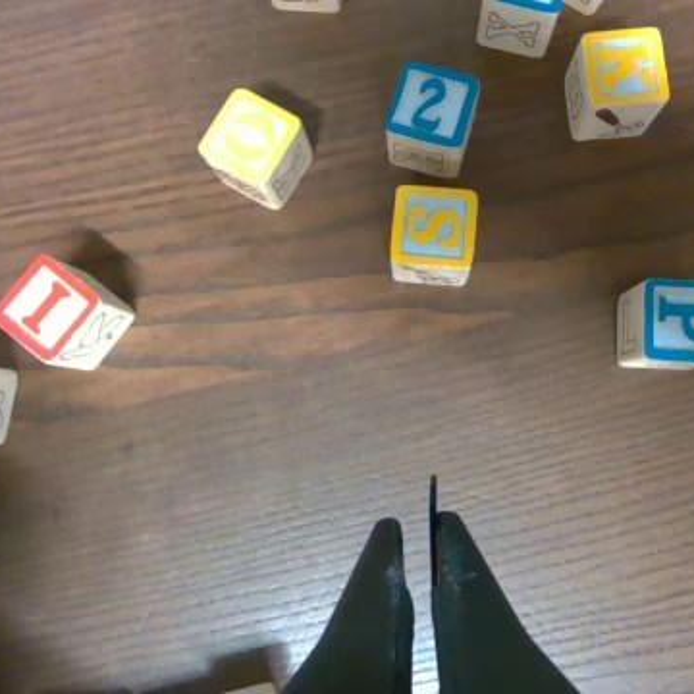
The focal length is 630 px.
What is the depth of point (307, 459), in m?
0.247
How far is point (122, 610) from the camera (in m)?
0.241
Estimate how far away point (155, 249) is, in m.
0.259
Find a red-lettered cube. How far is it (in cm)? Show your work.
Position in the image: (60, 315)
Endpoints: (18, 280), (108, 352)
Span in pixels = √((108 - 18)² + (352 - 280)²) = 115 px
True span ≈ 4.1 cm
Depth = focal length × true span / span in pixels = 630 × 4.1 / 115 = 22.5 cm
